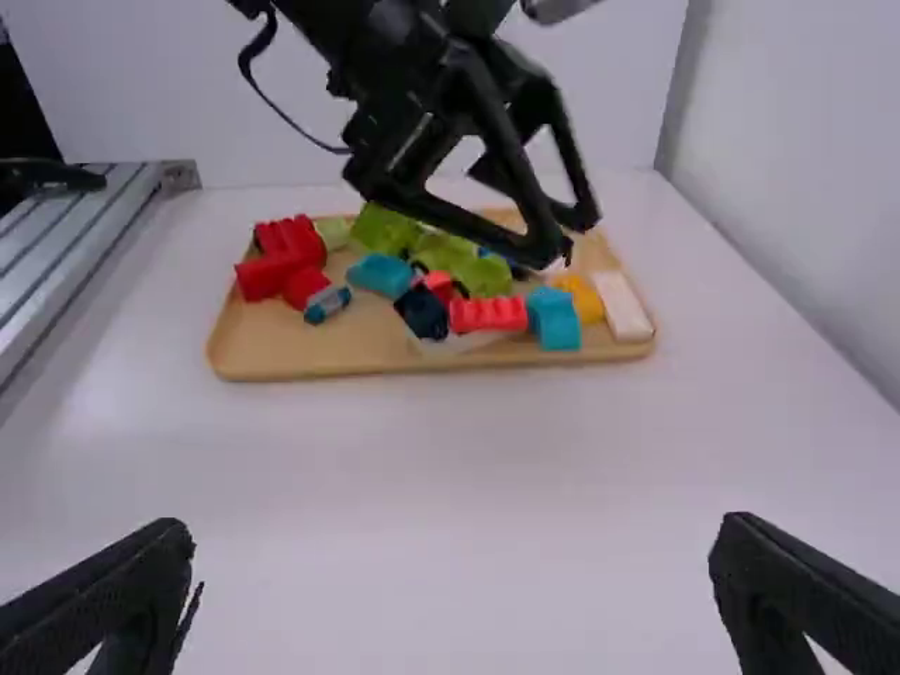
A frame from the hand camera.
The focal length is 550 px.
Compared with the fingertips, the yellow block at (580,297) sits off to the side by 112 millimetres to the right.
The remaining forward travel before the fingers are even with the yellow block at (580,297) is 390 millimetres.
